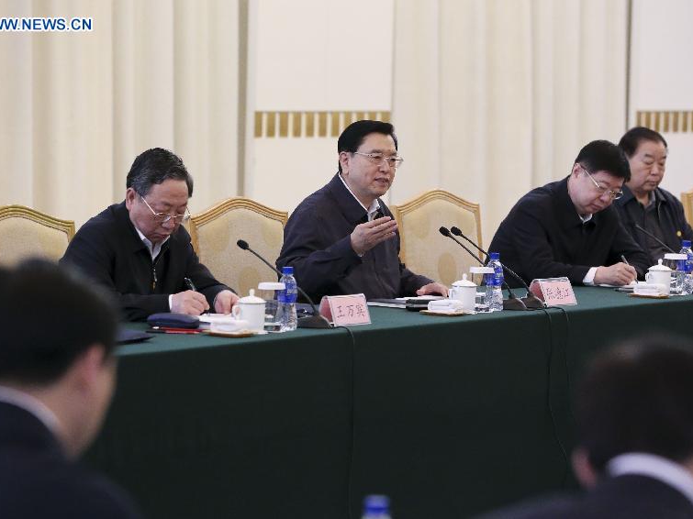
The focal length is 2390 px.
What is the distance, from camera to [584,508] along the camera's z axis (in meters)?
1.97

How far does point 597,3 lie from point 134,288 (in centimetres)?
680

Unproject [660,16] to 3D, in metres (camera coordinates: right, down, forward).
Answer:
(1.80, -1.39, 13.72)

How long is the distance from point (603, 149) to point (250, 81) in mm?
2730

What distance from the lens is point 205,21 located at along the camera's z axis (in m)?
10.3

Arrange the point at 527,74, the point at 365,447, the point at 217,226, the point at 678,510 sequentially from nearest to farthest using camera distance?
1. the point at 678,510
2. the point at 365,447
3. the point at 217,226
4. the point at 527,74

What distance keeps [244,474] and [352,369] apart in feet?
1.73

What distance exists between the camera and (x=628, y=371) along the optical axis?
2.05 m

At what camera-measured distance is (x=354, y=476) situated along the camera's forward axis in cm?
565

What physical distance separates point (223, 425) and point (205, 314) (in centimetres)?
116

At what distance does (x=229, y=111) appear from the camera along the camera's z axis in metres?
10.5

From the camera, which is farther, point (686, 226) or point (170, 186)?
point (686, 226)

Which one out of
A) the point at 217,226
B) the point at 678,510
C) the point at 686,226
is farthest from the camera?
the point at 686,226

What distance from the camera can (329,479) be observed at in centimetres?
556

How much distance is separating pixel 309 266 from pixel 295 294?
4.26 feet

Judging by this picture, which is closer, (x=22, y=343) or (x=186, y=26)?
(x=22, y=343)

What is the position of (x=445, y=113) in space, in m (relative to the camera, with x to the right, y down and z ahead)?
(0.50, -0.74, 12.05)

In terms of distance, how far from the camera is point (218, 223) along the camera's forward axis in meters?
7.86

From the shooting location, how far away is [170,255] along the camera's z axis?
22.2ft

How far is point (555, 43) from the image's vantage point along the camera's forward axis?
12.8 meters

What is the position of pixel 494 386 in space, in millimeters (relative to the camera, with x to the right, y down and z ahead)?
(385, 331, 6218)

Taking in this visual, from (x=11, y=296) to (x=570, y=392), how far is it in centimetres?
443

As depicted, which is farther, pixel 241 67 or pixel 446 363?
pixel 241 67
